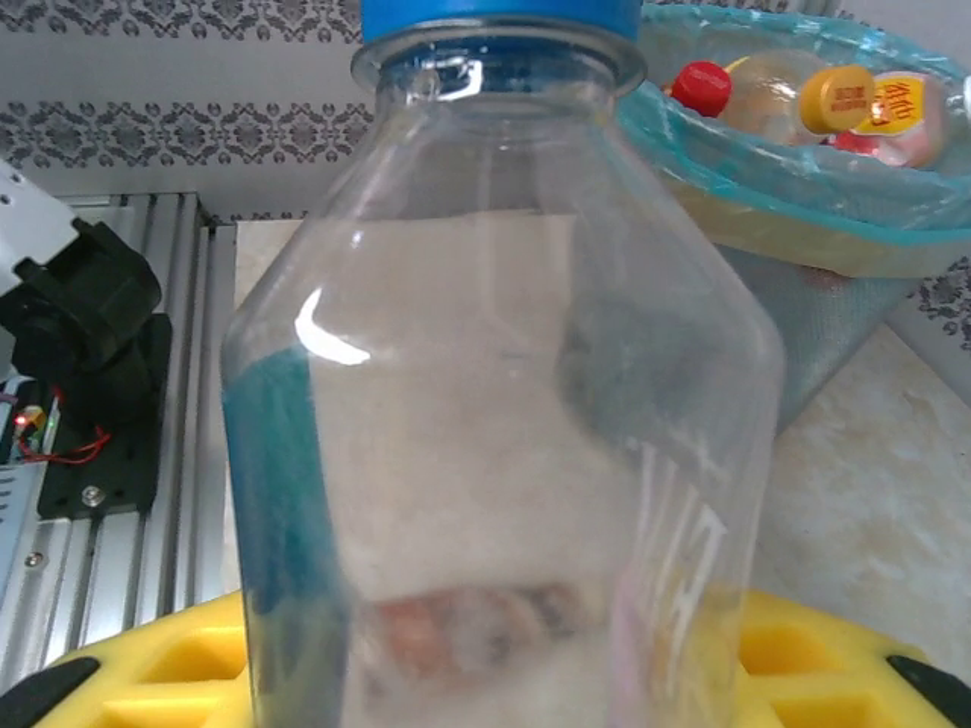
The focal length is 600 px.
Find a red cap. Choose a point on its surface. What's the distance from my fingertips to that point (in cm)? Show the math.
Where the fingertips would meet: pixel (489, 595), depth ≈ 9.3 cm
Red cap: pixel (703, 84), depth ≈ 30.9 cm
Ahead = object depth − fingertip depth = 30.9 − 9.3 = 21.6 cm
Right of the fingertips ≈ 11.3 cm
Down from the fingertips ≈ -18.5 cm
Distance = √(ahead² + right² + down²) = √(21.6² + 11.3² + (-18.5)²) = 30.6 cm
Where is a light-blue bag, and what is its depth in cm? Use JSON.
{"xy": [827, 208], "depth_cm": 28.7}
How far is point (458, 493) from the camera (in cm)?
6.3
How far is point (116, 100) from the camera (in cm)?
59.4
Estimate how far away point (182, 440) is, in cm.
46.6
